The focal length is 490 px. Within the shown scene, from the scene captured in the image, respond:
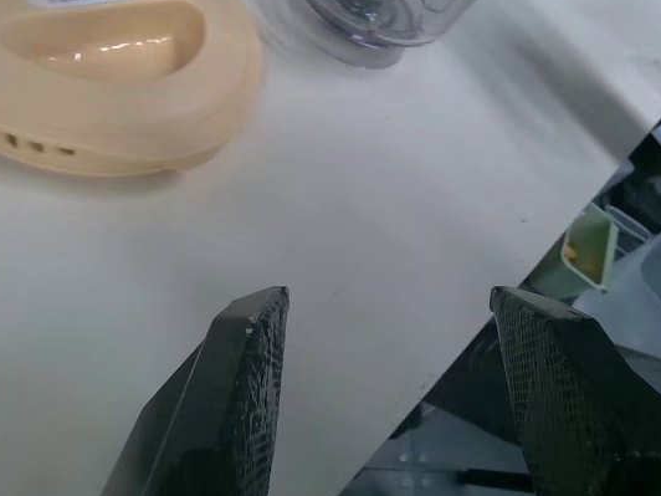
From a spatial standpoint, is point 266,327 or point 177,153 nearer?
point 266,327

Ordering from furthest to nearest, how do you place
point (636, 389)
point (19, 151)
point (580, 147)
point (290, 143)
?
1. point (580, 147)
2. point (290, 143)
3. point (19, 151)
4. point (636, 389)

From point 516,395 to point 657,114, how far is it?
1.355 ft

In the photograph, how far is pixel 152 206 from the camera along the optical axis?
0.166 m

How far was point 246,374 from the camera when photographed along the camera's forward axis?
0.068 metres

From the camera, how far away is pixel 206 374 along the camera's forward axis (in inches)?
2.65

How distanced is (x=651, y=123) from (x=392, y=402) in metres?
0.353

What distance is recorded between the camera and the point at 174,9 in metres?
0.198

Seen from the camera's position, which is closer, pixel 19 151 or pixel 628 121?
pixel 19 151

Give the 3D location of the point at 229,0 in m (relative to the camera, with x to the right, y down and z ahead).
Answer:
(-0.045, -0.110, 0.221)

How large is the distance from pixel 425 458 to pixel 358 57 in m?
0.783

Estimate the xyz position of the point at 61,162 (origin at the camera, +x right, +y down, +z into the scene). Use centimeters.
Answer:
(-8.5, -2.7, 15.6)

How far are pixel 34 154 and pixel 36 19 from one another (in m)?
0.047

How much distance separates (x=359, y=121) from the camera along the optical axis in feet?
0.779

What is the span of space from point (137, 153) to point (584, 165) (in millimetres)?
265

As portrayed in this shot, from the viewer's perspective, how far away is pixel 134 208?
0.163 metres

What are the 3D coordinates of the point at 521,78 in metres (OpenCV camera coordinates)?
(0.126, -0.112, 0.326)

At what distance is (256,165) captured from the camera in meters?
0.196

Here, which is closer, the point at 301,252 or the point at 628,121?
the point at 301,252

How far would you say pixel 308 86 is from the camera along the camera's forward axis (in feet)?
0.770

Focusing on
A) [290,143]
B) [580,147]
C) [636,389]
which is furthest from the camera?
[580,147]

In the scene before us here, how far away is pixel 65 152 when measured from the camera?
15.8cm

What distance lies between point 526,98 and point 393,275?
0.614 ft
